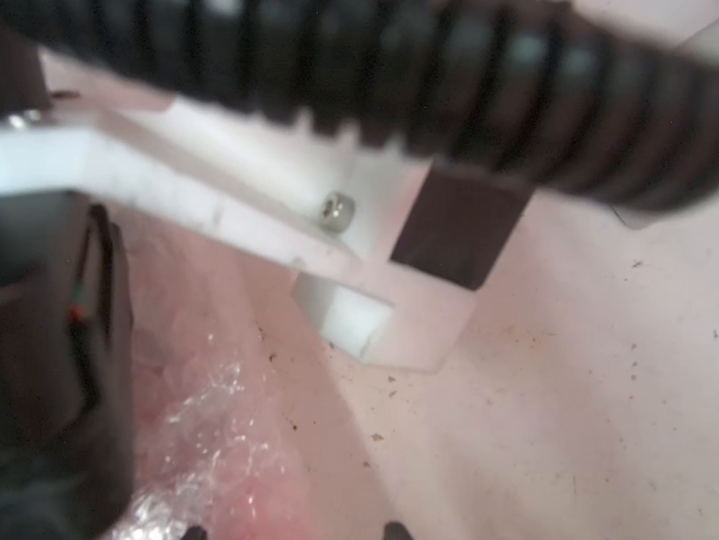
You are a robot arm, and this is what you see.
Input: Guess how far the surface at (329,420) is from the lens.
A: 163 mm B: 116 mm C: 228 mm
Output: A
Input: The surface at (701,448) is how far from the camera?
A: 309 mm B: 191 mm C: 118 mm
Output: B
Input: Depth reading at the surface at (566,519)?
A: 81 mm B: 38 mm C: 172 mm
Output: C
